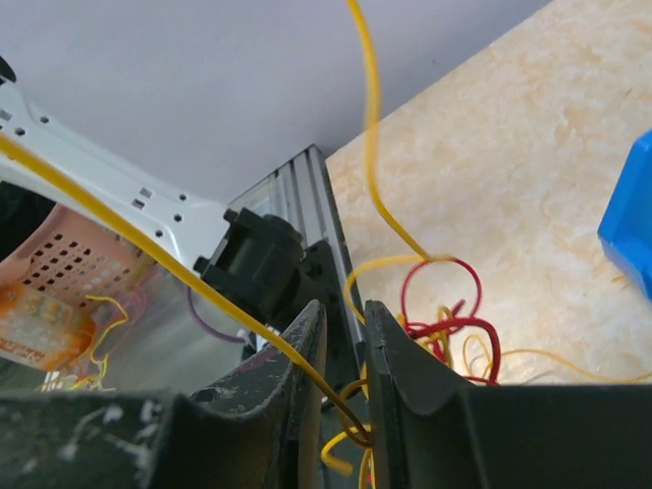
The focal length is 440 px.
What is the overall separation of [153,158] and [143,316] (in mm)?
239

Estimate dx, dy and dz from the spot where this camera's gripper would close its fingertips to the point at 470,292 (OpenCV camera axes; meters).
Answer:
(0.119, 0.021, 0.227)

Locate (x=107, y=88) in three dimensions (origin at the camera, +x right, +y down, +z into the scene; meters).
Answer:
(-0.281, -0.202, 0.588)

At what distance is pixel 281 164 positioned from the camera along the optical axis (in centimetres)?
70.0

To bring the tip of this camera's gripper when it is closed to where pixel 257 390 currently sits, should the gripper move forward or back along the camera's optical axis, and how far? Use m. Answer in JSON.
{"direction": "back", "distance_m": 0.073}

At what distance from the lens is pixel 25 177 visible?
13.07 inches

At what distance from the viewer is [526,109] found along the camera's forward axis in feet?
1.487

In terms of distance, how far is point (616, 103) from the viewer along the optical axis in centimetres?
38.8

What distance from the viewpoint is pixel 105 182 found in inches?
13.43

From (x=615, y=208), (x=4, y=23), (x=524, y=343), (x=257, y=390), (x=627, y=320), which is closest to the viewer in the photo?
(x=257, y=390)

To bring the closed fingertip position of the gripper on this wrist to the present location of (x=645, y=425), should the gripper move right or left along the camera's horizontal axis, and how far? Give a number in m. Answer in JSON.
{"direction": "right", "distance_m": 0.016}

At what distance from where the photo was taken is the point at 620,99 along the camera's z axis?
38.7 centimetres

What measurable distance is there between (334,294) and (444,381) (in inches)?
15.19

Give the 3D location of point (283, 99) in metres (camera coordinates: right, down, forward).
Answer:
(-0.058, -0.204, 0.627)

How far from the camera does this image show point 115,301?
2.449ft

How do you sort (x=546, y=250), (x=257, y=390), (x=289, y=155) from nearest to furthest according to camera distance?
(x=257, y=390) < (x=546, y=250) < (x=289, y=155)

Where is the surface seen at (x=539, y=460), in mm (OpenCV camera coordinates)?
(15, 15, 29)

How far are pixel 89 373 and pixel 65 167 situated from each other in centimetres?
46.3

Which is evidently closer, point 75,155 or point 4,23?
point 75,155

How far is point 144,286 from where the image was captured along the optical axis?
73.6 centimetres

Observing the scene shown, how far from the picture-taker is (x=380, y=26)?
573mm

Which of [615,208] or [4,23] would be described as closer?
[615,208]

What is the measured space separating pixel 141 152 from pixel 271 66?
22.8 cm

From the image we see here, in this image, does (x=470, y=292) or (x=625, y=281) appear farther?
(x=470, y=292)

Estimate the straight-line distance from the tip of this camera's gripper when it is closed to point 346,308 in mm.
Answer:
307

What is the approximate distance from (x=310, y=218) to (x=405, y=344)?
19.18 inches

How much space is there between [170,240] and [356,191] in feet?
0.880
